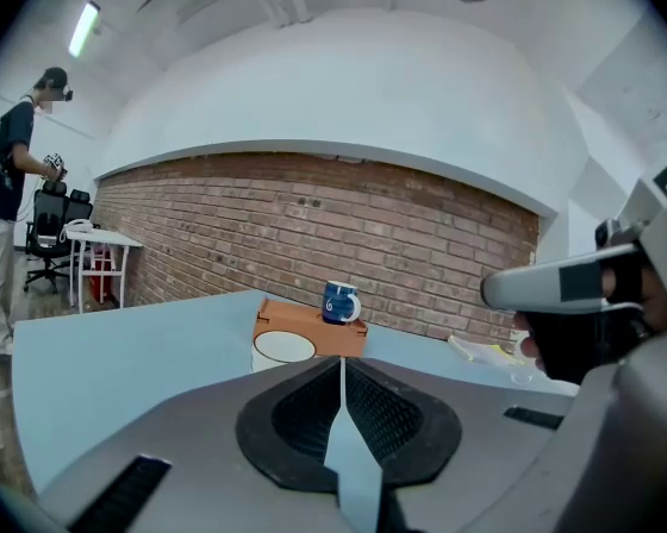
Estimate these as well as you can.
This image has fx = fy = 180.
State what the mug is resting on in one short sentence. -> The mug is on an orange-brown box.
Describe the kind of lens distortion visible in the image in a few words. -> wide-angle fisheye distortion
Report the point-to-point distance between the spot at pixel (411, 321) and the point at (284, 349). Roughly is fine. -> Around 61 cm.
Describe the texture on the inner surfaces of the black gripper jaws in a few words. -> small raised bumps or grid
